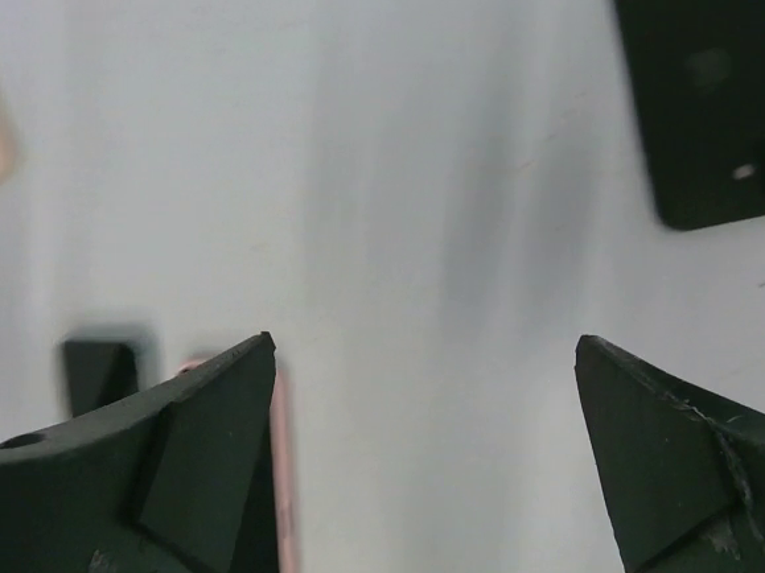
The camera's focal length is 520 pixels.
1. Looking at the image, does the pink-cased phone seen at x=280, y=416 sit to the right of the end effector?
no
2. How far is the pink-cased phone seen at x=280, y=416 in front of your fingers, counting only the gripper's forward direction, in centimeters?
5.3
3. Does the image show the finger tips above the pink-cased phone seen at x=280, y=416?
yes
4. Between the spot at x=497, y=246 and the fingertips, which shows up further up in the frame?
the spot at x=497, y=246
